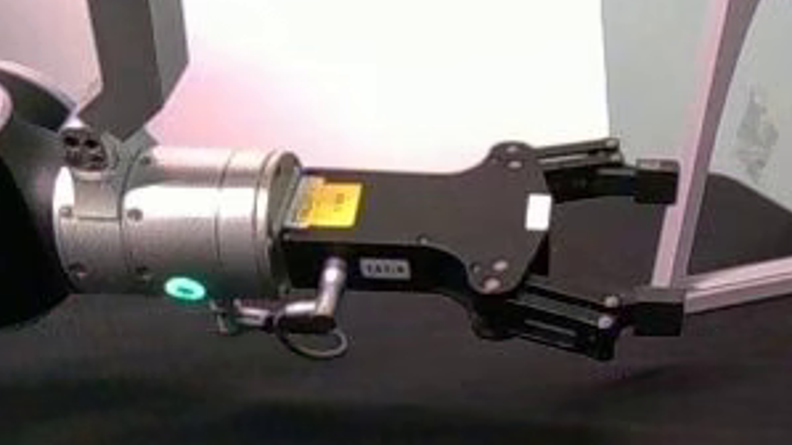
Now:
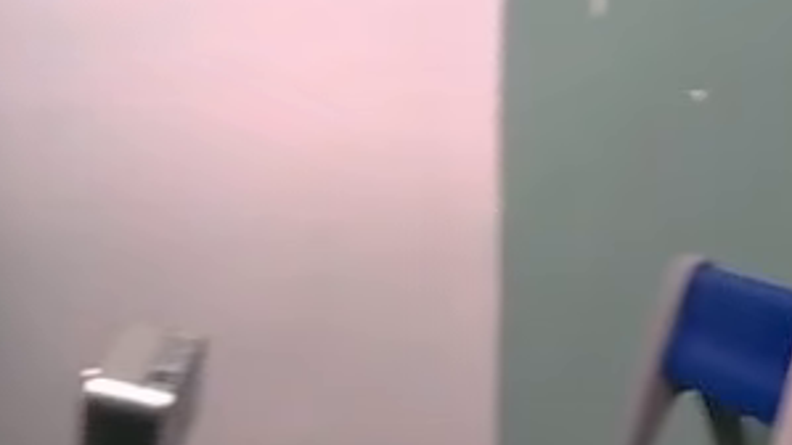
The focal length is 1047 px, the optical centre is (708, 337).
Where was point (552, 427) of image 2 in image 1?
[658, 94]
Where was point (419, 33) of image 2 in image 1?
out of view
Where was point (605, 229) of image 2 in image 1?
out of view
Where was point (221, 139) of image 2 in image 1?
out of view
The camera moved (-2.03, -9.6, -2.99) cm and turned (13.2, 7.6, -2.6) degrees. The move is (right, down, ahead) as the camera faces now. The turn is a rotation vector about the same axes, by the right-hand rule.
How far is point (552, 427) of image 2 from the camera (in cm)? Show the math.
Match in image 1: (658, 94)
Lens distortion: small
With the camera's turn undone = (658, 94) rotated by (-13.2, -7.6, 2.6) degrees = (525, 333)
Disparity in y = 333 − 427 = -94 px
Pixels from centre = 333 − 337 = -4 px
Depth = (focal length × move down − pixels from centre × move ahead) ÷ disparity = (1047 × (-9.6) − (-4) × (-2.99)) ÷ (-94) = (-10051.2 − 11.96) ÷ (-94) = -10063.16 ÷ (-94) = 107.1 cm
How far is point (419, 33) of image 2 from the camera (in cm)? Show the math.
Match in image 1: out of view, so can't triangulate
Depth ≈ 106.9 cm
